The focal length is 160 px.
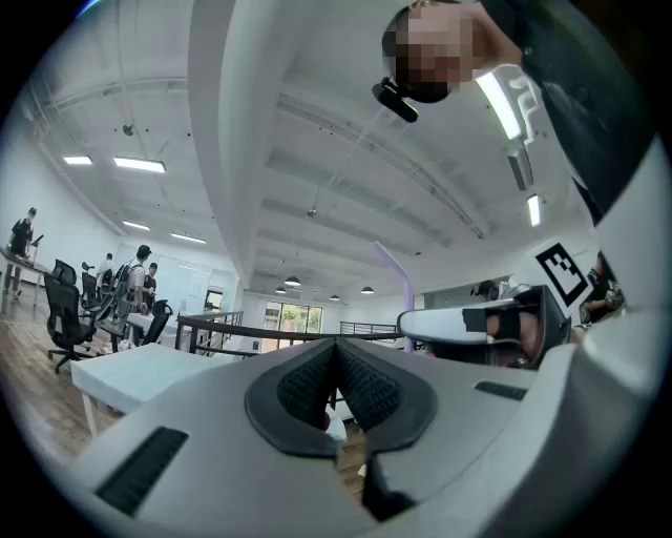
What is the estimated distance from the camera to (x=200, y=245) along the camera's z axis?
16.060 ft

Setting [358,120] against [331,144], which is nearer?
[358,120]

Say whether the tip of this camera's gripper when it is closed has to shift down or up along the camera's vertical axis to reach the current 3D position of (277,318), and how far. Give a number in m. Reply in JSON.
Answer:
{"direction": "down", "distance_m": 2.551}

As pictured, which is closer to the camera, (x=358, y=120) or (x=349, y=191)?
(x=358, y=120)

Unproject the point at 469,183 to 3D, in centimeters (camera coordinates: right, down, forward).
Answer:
(270.8, -167.4, 241.1)

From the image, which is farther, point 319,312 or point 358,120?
point 319,312

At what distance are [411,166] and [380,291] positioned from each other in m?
5.965

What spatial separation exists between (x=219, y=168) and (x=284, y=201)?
3.005 m

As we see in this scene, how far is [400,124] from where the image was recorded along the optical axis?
1.659 meters

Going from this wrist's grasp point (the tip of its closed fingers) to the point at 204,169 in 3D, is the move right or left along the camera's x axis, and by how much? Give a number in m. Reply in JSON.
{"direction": "left", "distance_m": 1.101}

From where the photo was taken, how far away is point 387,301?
6.943 m

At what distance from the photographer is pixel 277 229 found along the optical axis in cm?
508.0

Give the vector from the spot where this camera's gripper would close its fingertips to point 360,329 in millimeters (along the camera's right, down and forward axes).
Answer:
(1188, 2973, 7098)

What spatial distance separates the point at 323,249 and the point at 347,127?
4514 millimetres

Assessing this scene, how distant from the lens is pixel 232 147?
100.6 cm

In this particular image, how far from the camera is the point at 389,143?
190.1 centimetres

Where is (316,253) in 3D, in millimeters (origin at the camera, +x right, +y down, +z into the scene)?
(-792, -517, 6532)

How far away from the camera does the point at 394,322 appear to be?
251.87 inches

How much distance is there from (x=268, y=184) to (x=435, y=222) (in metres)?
4.502

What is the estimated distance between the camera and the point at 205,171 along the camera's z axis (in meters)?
0.992

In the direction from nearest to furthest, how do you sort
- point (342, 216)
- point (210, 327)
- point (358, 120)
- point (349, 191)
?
point (210, 327), point (358, 120), point (349, 191), point (342, 216)

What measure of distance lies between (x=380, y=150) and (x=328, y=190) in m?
1.332

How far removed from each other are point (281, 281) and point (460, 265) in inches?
317.34

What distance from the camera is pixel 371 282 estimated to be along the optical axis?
7.915m

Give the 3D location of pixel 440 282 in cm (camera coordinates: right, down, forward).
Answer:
(392.3, 60.0, 528.7)

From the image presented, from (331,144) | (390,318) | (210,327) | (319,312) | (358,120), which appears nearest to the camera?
(210,327)

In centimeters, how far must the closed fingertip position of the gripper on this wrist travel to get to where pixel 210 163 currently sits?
154.9
